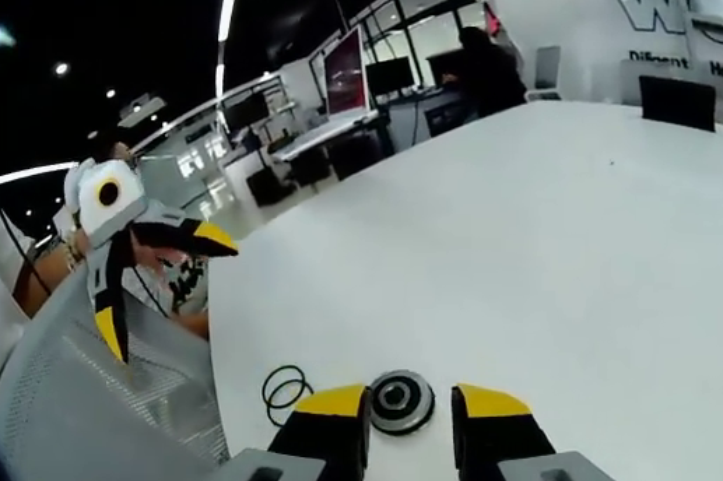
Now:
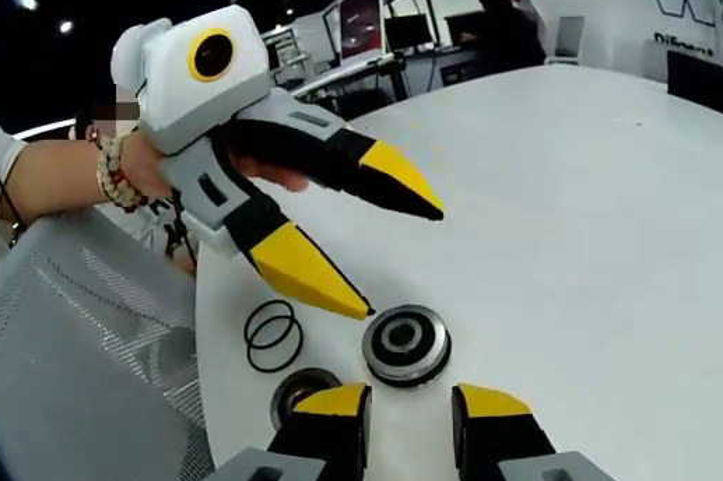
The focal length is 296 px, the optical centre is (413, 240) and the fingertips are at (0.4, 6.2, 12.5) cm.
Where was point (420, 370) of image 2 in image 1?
[411, 420]
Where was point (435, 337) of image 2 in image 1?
[421, 396]
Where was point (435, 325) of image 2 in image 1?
[421, 386]
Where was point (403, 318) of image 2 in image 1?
[395, 381]
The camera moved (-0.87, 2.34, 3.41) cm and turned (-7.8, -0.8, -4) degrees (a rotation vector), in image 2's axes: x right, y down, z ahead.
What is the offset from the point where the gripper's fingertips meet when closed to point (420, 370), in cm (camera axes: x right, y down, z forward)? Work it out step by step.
Same point in image 1: (411, 420)
Lens distortion: too large to triangulate
Estimated depth ≈ 12.1 cm
Right of the camera ≈ 0.3 cm
Down from the camera ≈ 5.7 cm
Offset = (right, down, depth) - fingertips = (0.3, 5.7, 12.1) - (0.4, 6.2, 12.5) = (-0.1, -0.5, -0.4) cm
Is that point where the fingertips would close? yes
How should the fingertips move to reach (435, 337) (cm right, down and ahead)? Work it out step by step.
Same point in image 1: (421, 396)
Lens distortion: noticeable, but triangulation still works here
Without the rotation = (421, 396) rotated by (7.8, 0.8, 4) degrees = (416, 348)
Parallax in x = 416 - 435 = -19 px
Pixels from centre = 416 - 413 = 3 px
Depth = (focal length · move right - pixels from centre · move ahead) / parallax = (296 · (-0.87) - 3 · 3.41) / (-19) = (-257.52 - 10.23) / (-19) = -267.75 / (-19) = 14.1 cm
Right of the camera ≈ 1.1 cm
Down from the camera ≈ 4.8 cm
Offset = (right, down, depth) - fingertips = (1.1, 4.8, 14.1) - (0.4, 6.2, 12.5) = (0.7, -1.4, 1.6) cm
Is that point where the fingertips would close? no
